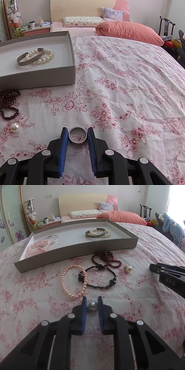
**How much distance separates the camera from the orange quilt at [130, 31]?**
974 millimeters.

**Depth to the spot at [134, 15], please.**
1937 millimeters.

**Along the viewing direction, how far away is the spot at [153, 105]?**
168 millimeters.

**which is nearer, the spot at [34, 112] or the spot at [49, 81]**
The spot at [34, 112].

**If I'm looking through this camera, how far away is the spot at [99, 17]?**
1718 millimeters.

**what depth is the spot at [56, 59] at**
228 millimeters.

